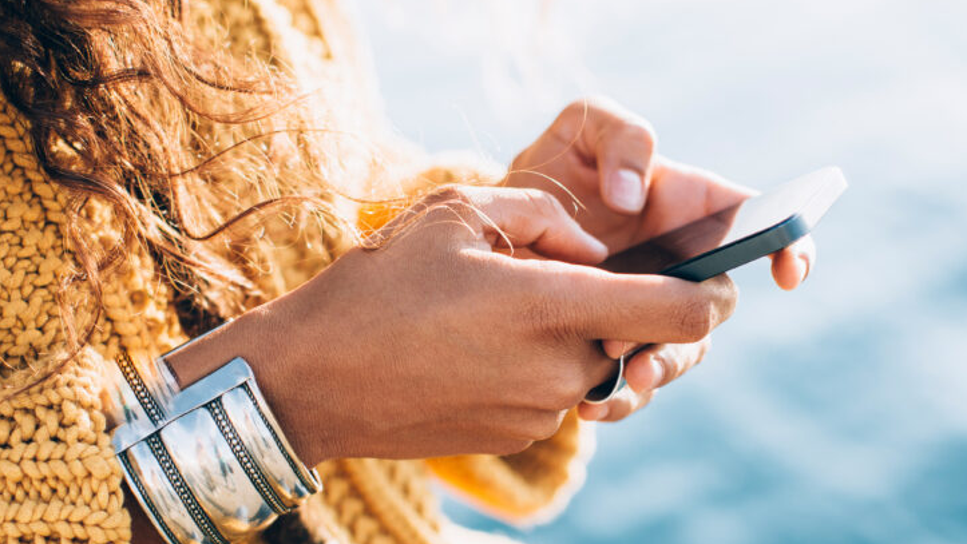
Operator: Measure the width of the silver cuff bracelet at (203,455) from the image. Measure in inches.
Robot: approx. 1.8 inches
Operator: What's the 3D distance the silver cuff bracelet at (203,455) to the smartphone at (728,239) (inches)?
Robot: approx. 6.5 inches
